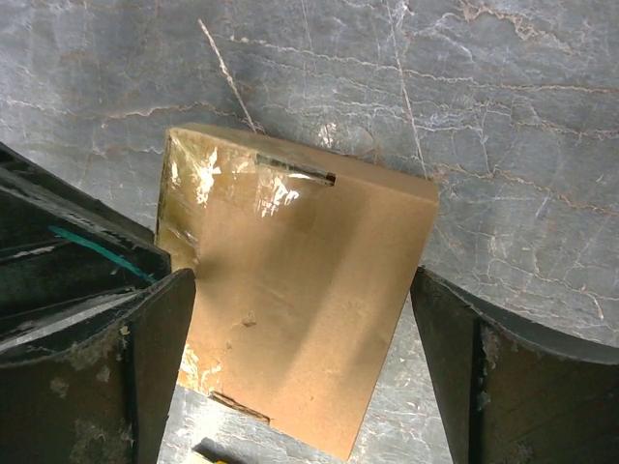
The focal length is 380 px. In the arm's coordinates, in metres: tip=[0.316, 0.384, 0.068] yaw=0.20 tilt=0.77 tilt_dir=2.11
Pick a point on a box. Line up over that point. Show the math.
Box: at (302, 239)
Where the gripper would land: (302, 278)
Gap right in the picture ≈ 0.004 m
Gap up in the picture ≈ 0.018 m
Picture right, in the arm's axes = (cos(yaw), sin(yaw)) = (cos(0.20), sin(0.20)) = (0.980, 0.199)
Picture up, in the arm's axes = (-sin(yaw), cos(yaw)) = (-0.199, 0.980)
Move = gap right × picture right + gap up × picture up = 0.004 × (0.980, 0.199) + 0.018 × (-0.199, 0.980) = (0.000, 0.018) m
New position = tip + move = (0.316, 0.384) + (0.000, 0.018) = (0.316, 0.402) m
Length of the move = √(0.000² + 0.018²) = 0.018 m
Lined up already (within 0.02 m)? 0.018 < 0.02, so yes
